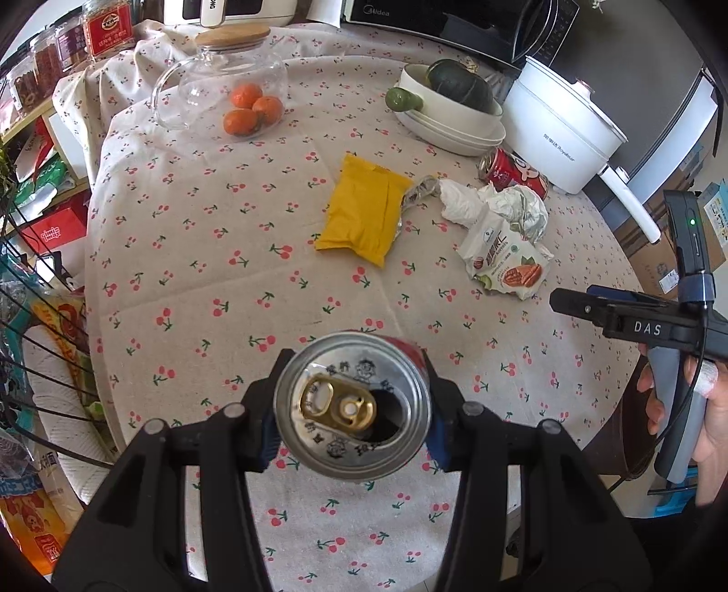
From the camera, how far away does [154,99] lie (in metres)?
0.18

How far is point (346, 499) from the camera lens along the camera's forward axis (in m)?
0.14

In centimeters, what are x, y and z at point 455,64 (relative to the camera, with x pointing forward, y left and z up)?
(26.6, -13.8, 29.5)

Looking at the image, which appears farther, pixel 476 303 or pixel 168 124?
pixel 168 124

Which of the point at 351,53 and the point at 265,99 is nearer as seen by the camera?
the point at 265,99

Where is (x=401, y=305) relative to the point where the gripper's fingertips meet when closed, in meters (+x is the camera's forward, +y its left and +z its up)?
(0.085, -0.039, 0.020)

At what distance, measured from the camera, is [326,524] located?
13.2cm

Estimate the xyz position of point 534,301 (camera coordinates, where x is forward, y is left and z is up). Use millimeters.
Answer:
(247, -190, -15)

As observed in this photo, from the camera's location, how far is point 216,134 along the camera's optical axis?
10.58 inches

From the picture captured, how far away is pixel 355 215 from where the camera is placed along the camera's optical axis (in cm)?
22.0

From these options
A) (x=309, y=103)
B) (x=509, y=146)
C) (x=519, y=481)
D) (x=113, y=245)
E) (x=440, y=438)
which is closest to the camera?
(x=440, y=438)

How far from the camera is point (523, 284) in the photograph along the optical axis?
24.1 cm

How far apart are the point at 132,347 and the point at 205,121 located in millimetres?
285

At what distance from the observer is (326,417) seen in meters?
0.08

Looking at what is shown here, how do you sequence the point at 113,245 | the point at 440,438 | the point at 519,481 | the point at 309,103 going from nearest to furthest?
the point at 440,438 → the point at 519,481 → the point at 113,245 → the point at 309,103

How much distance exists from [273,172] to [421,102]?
0.19 m

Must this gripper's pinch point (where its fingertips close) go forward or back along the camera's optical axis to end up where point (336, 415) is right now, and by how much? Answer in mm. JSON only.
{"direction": "back", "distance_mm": 52}

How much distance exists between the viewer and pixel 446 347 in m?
0.21

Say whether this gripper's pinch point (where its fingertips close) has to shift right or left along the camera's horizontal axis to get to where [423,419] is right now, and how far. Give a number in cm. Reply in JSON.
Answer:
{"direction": "right", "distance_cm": 2.3}

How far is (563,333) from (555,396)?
0.230 ft

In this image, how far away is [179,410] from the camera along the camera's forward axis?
0.481 ft

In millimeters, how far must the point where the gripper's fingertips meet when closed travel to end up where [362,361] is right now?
46

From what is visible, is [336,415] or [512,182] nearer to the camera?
[336,415]

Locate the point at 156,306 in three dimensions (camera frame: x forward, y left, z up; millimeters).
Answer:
(173, 147, -15)

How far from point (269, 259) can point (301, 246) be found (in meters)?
0.03

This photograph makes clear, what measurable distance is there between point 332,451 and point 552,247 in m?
0.35

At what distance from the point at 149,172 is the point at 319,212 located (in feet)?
0.66
